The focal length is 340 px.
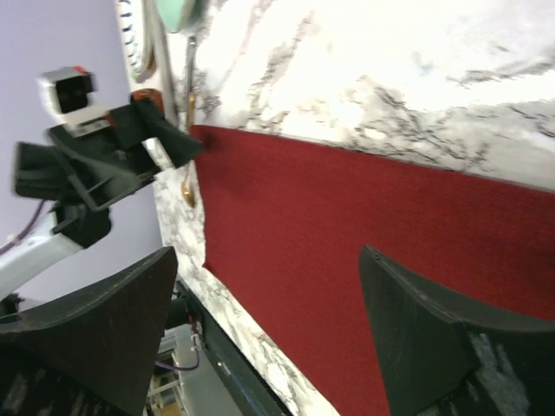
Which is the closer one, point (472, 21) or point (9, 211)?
point (472, 21)

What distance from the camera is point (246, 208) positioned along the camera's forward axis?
40.9 centimetres

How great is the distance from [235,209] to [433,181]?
29.0 centimetres

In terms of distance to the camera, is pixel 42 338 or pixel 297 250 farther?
pixel 297 250

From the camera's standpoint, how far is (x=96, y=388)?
85mm

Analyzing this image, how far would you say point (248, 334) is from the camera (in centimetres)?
49.9

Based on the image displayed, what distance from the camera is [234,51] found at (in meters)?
0.365

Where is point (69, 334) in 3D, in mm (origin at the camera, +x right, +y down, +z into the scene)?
(-47, 28, 75)

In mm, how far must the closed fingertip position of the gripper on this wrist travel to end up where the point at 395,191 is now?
104

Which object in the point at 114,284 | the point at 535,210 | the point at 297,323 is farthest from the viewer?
the point at 297,323

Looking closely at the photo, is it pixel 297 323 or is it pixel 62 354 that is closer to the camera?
pixel 62 354

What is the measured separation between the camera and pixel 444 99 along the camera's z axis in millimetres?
175

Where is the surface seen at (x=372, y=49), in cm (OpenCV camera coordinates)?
(5.7, -9.8, 20.8)

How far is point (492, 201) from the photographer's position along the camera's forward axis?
16.2 centimetres

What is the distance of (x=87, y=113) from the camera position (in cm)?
40.8

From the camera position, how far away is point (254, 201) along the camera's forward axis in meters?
0.388

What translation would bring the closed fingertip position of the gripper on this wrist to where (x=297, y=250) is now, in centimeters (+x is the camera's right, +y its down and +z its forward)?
(2.2, 2.0, 17.9)

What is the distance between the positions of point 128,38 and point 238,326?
2.003 feet

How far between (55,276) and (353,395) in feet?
2.913

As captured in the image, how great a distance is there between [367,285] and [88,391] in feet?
0.328

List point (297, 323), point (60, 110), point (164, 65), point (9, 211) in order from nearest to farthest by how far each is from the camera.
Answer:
point (297, 323)
point (60, 110)
point (164, 65)
point (9, 211)

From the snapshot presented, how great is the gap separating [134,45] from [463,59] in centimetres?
68.3

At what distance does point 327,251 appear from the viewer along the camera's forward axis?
0.286 m

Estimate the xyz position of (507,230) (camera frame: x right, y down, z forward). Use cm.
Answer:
(10.7, 1.0, 15.8)

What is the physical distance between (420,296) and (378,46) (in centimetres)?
16.9

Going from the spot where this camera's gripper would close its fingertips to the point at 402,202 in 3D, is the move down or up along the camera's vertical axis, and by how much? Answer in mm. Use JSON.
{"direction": "up", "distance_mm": 24}

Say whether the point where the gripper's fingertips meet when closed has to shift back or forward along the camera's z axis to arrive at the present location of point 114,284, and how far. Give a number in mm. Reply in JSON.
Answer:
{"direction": "back", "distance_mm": 48}
